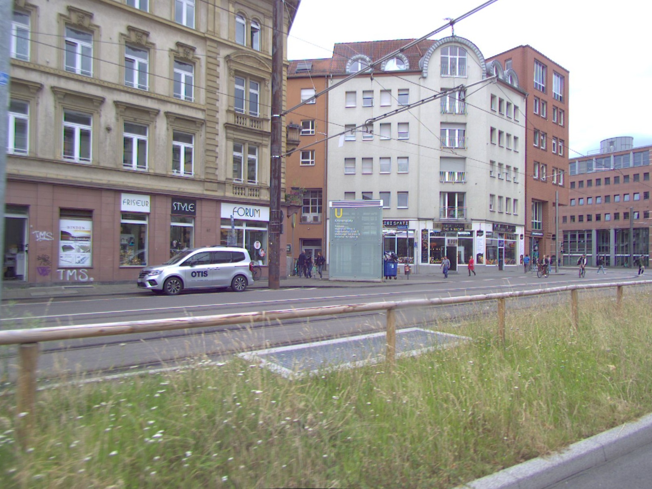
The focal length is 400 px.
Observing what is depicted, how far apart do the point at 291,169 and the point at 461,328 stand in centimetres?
3214

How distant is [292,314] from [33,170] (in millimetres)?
13330

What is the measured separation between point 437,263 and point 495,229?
723 cm

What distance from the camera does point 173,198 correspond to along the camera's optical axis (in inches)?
752

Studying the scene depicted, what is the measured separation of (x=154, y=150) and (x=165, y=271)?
23.5 ft

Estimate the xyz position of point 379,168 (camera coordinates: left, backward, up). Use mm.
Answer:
(-5321, -40532, 7321)

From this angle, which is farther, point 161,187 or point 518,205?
point 518,205

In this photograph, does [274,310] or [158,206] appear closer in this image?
[274,310]

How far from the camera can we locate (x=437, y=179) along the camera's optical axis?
117 ft

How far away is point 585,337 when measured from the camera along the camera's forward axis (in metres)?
6.03

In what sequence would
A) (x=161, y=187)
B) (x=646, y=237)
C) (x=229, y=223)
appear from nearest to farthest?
(x=161, y=187) → (x=229, y=223) → (x=646, y=237)

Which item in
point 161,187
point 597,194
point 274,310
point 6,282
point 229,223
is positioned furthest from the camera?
point 597,194

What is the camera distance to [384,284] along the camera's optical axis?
20.0m

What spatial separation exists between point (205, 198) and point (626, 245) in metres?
77.7

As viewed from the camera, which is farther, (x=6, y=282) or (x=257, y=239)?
(x=257, y=239)

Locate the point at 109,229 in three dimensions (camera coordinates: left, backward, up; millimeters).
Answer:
(9534, -17238, 652)

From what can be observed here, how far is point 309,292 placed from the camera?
48.3 feet

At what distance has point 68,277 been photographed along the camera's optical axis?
16249mm

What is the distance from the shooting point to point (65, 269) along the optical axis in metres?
16.2

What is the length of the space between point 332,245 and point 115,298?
13.0 m

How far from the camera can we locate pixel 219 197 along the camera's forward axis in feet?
67.3

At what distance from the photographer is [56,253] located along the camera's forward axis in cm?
1609

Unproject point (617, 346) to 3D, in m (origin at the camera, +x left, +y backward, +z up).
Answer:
(-4.05, -5.77, -1.37)
